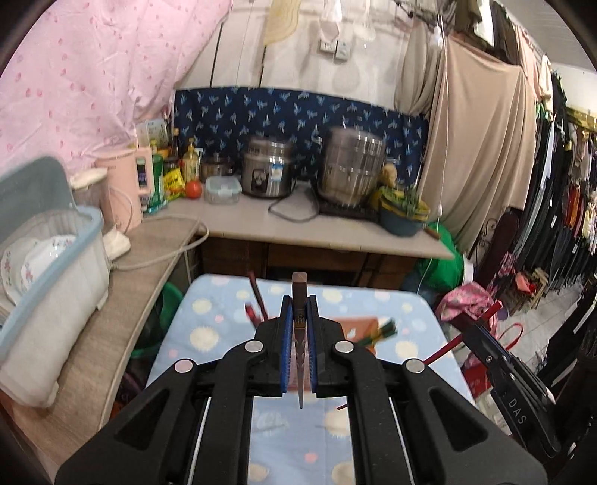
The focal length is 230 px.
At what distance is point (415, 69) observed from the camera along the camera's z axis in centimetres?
91.7

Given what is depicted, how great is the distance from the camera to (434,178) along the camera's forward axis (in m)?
1.098

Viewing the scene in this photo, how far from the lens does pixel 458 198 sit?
1.185m

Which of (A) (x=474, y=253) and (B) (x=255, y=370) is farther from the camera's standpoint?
(A) (x=474, y=253)

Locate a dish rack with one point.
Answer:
[49,284]

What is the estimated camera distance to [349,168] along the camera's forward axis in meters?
0.865

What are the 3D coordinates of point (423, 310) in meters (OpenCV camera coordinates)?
(0.364, 0.202, 0.580)

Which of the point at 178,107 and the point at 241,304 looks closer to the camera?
the point at 241,304

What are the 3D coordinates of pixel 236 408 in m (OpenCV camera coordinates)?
(-0.017, 0.045, 0.048)

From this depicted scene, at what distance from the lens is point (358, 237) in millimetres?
847

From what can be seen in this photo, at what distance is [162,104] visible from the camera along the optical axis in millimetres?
858

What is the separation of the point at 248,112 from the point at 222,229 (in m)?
0.695

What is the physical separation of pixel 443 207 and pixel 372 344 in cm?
129.0

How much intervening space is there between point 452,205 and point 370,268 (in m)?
0.754

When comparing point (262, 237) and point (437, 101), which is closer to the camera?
point (262, 237)

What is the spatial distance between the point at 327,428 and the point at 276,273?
2.448ft

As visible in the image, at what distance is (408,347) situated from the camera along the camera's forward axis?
46.0 centimetres

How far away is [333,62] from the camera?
0.994 metres
